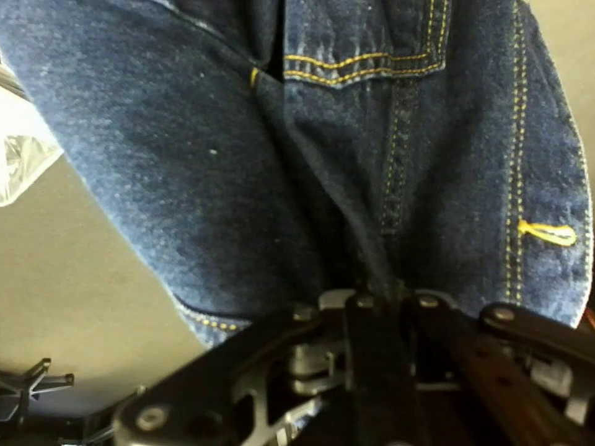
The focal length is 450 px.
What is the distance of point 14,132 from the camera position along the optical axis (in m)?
1.06

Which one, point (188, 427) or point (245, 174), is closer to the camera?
point (188, 427)

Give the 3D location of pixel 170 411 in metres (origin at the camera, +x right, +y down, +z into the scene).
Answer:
(-0.024, 0.036, 0.086)

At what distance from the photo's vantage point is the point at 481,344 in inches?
3.97

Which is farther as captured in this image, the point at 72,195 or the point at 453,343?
the point at 72,195

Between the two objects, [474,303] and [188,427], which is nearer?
[188,427]

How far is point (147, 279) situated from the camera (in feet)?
7.83

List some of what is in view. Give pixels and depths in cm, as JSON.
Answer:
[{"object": "jacket", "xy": [207, 161], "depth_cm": 15.0}]

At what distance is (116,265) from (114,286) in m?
0.20

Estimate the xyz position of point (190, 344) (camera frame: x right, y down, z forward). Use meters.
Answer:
(-0.731, 0.832, 3.079)

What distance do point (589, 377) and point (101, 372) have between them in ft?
11.59

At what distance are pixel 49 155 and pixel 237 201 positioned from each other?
1.10 metres

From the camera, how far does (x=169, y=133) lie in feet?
0.49

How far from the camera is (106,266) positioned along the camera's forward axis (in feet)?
7.33

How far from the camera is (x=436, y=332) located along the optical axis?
0.11m

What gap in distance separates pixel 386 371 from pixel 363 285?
0.170 feet

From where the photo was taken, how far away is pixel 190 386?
93 millimetres

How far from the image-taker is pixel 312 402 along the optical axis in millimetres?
121
